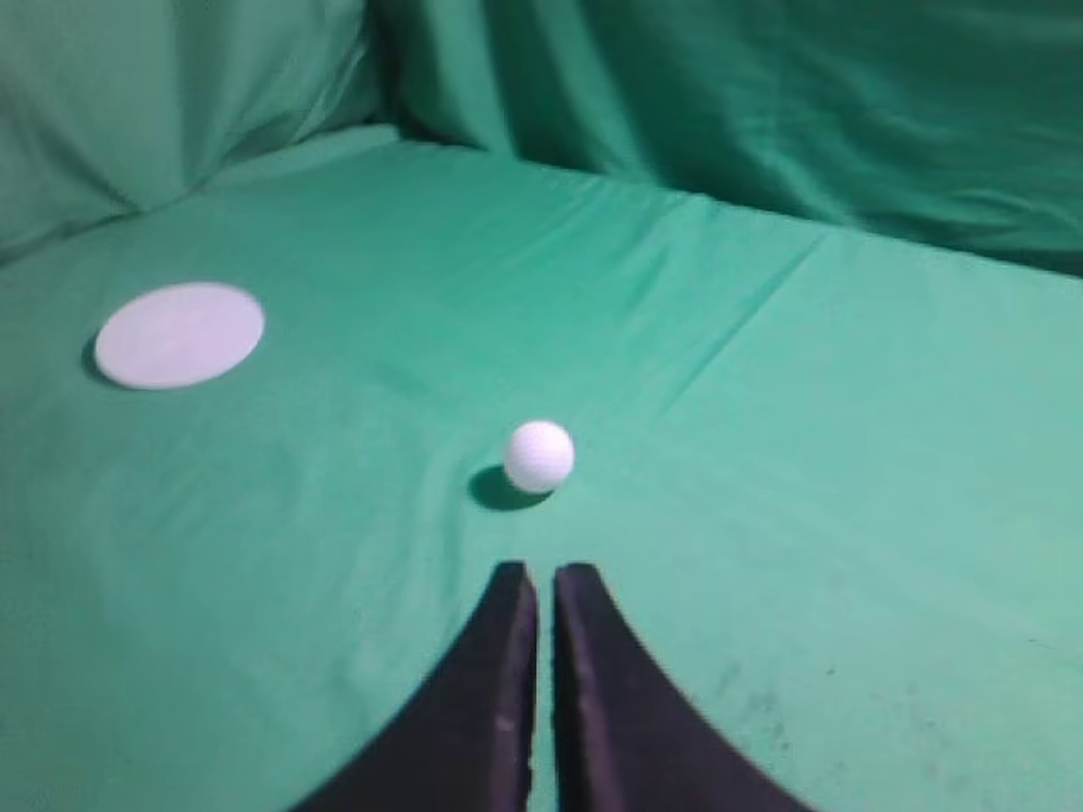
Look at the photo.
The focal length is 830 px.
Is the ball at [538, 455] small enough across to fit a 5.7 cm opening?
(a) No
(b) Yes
b
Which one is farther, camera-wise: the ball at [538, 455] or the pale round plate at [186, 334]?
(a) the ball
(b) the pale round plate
b
